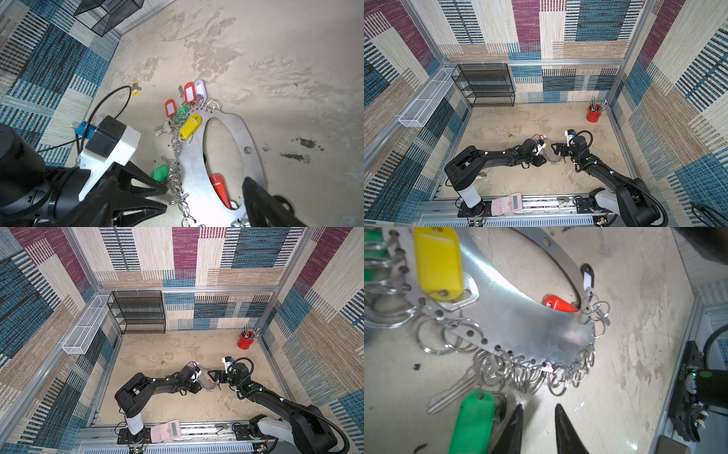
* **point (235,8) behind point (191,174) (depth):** 6.5 centimeters
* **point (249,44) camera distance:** 21.9 centimeters
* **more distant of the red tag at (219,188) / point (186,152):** point (186,152)
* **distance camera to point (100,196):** 7.4 centimeters
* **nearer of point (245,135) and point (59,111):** point (245,135)
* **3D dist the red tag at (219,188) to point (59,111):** 73.7 centimeters
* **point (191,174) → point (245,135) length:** 9.8 centimeters
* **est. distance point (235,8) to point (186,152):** 29.3 centimeters
